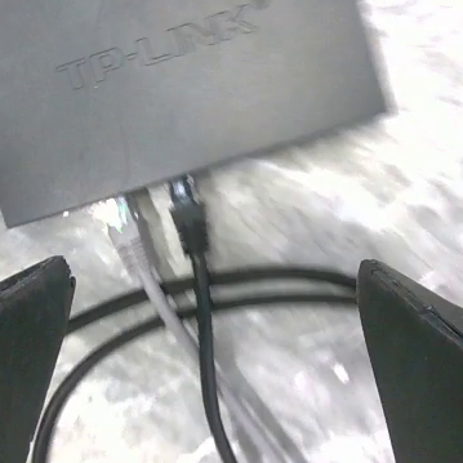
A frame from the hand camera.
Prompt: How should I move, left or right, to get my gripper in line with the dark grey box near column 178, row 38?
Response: left

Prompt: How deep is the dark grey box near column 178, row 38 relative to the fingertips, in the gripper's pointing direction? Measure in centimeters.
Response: 9.0 cm

